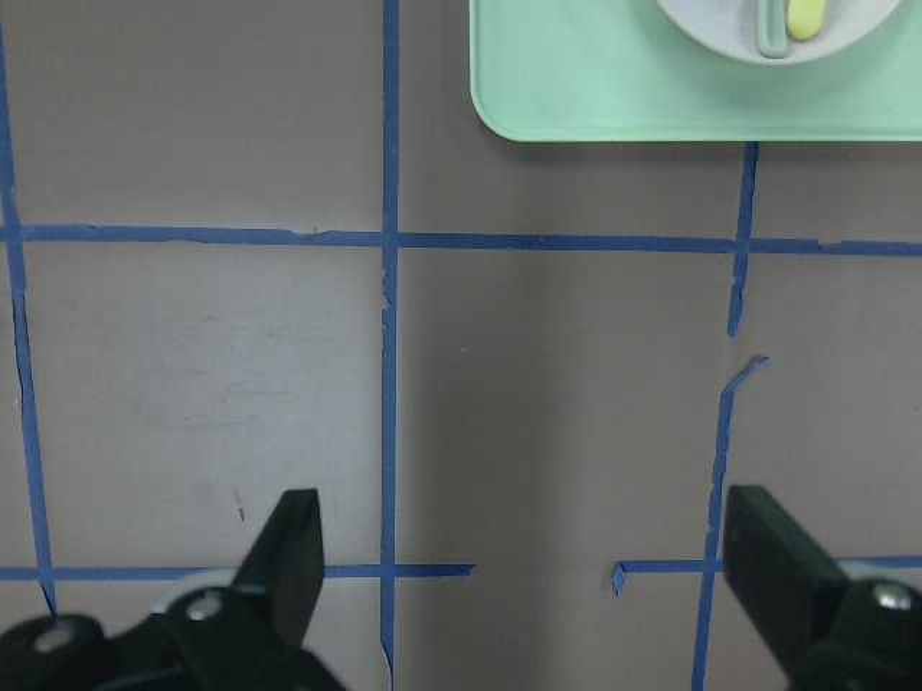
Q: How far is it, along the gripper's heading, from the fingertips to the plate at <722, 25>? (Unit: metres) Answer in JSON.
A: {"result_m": 0.309}
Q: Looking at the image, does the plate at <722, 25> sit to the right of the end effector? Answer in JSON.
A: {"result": true}
